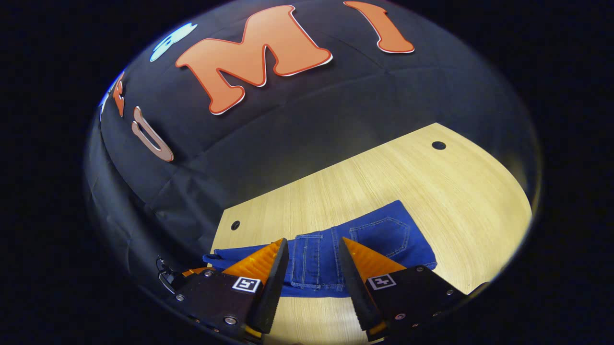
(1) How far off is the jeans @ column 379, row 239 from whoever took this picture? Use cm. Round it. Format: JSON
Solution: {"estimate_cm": 27}
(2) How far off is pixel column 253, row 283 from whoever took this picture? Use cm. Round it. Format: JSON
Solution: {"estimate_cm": 6}
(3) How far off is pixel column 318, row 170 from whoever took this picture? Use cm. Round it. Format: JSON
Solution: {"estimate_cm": 58}
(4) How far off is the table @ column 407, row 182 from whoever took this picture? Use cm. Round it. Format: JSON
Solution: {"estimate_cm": 36}
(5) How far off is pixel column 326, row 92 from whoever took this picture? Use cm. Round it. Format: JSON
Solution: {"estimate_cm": 34}
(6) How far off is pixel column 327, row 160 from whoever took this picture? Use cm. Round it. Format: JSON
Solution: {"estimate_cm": 54}
